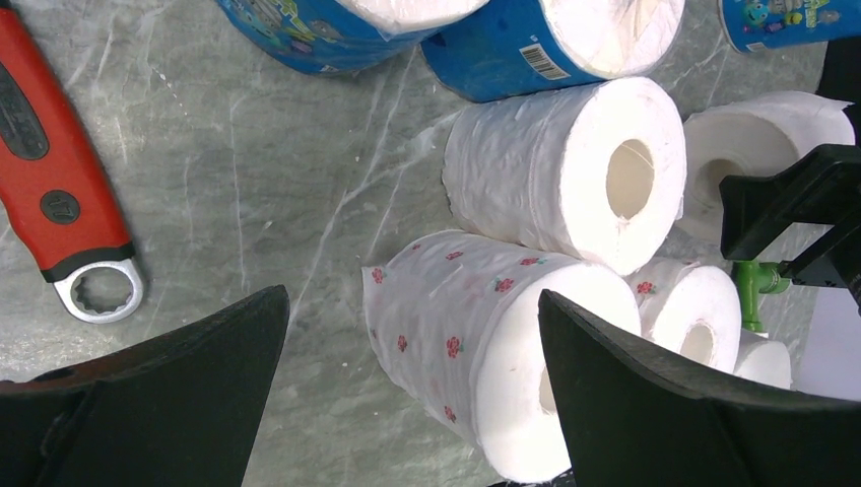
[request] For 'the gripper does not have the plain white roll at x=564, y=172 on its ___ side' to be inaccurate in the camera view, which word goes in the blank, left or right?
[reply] right
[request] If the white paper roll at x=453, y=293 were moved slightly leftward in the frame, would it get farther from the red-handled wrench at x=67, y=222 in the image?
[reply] no
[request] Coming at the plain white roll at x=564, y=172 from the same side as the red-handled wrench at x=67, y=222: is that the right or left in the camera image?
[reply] left
